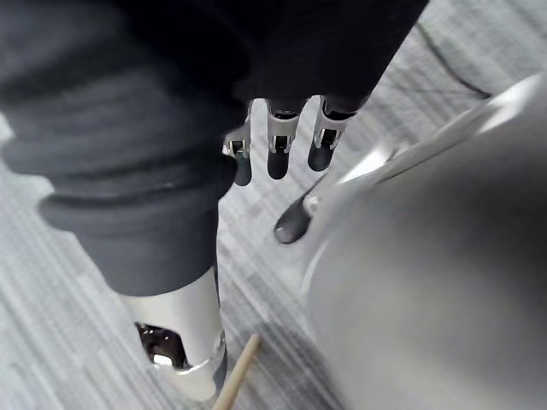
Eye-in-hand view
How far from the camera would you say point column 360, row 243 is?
17.1 cm

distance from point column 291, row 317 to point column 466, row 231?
51.1 cm

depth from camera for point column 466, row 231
11.9 cm

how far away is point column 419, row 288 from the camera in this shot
12.9 cm

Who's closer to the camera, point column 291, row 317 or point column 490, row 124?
Point column 490, row 124

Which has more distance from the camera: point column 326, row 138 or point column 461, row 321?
Point column 326, row 138

